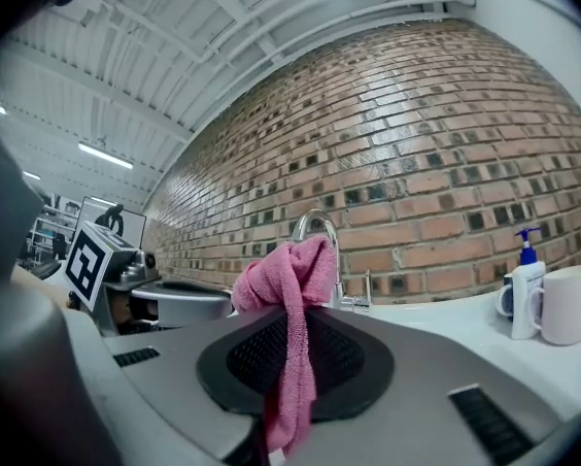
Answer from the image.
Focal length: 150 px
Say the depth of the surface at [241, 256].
63.1 cm.
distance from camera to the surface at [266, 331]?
8.0 cm.
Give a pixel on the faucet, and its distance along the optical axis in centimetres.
[302, 225], 26.2 cm
